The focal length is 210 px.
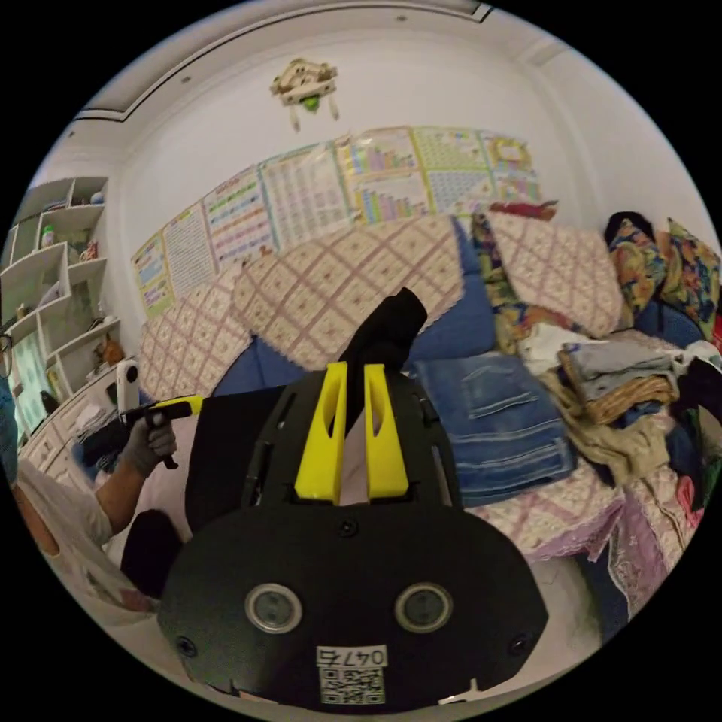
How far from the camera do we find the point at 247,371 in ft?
3.217

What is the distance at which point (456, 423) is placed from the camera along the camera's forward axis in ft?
1.481

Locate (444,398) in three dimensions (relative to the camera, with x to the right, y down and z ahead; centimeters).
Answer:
(21.7, 8.6, 52.1)

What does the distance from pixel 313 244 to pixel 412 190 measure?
772mm

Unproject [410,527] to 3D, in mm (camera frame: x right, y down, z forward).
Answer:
(13, 42, 45)

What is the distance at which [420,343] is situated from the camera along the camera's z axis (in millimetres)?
828

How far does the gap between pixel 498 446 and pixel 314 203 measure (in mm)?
1494

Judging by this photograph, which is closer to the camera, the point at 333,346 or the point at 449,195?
the point at 333,346

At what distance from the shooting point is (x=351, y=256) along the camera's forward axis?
0.848m

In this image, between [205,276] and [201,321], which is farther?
[205,276]

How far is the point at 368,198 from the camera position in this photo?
1067 mm

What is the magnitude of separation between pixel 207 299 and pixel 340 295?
29.78 inches

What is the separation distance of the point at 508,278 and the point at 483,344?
34.7cm

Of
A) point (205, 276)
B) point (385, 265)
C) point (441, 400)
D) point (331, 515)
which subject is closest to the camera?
point (331, 515)

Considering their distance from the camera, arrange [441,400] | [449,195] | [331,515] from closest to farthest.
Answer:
[331,515] → [441,400] → [449,195]

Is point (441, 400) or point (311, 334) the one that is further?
point (311, 334)

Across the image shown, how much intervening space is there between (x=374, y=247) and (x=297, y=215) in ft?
2.276

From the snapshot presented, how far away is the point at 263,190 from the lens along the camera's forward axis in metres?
1.025

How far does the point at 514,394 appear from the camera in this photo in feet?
1.463

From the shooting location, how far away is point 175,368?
0.964 meters

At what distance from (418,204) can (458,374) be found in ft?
3.736

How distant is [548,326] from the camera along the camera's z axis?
715 millimetres

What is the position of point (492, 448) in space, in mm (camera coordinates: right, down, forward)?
(275, 175, 375)
